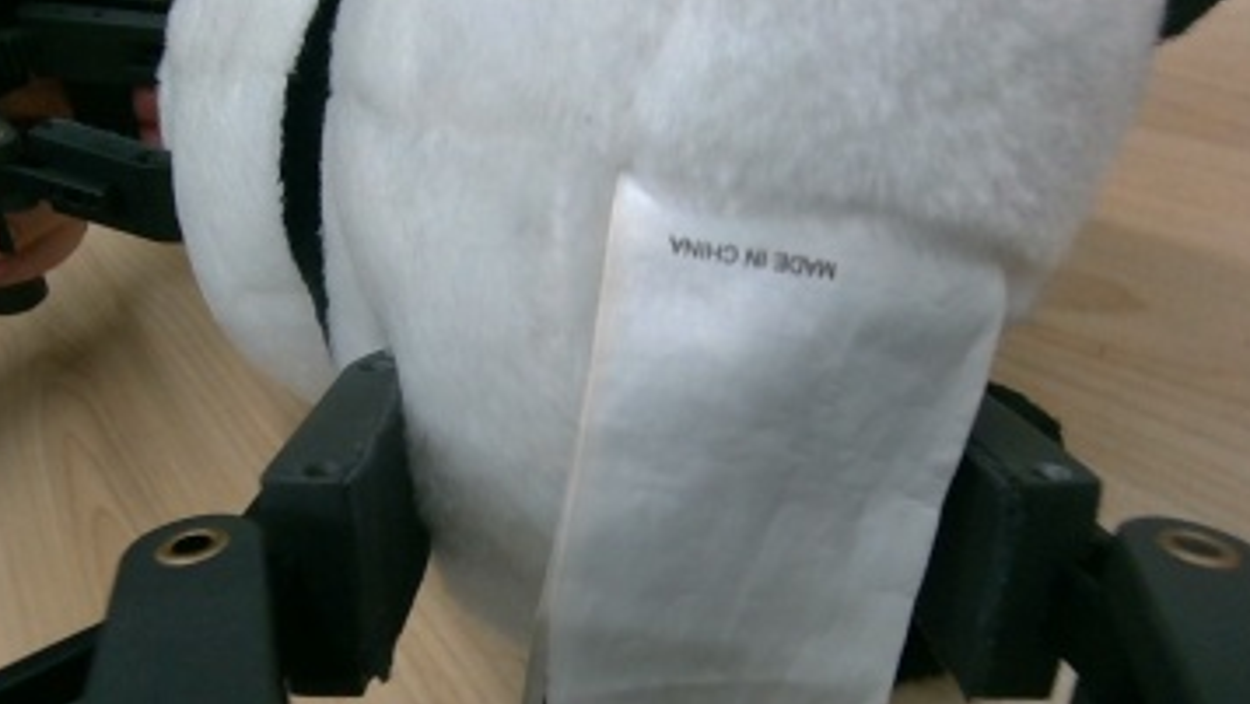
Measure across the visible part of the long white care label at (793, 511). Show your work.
Actual span ≈ 3.5 cm
Edges: (572, 472), (934, 537)
Apparent span = √((934 - 572)² + (537 - 472)²) = 368 px
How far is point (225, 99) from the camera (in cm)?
12.9
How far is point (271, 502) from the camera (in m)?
0.071
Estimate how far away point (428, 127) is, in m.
0.092
